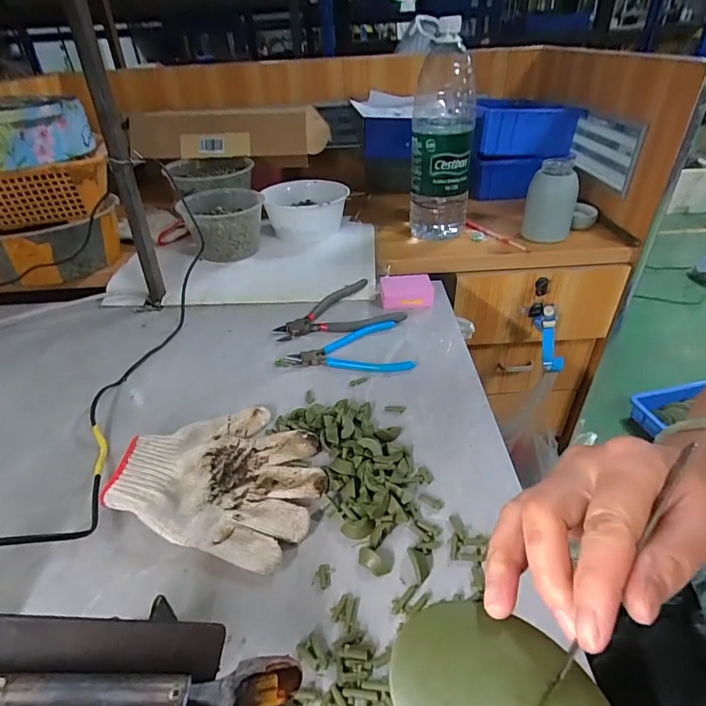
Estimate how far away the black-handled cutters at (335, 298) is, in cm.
61.4
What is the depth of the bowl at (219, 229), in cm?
77.2
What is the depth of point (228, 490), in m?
0.38
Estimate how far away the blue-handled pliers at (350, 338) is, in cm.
53.9
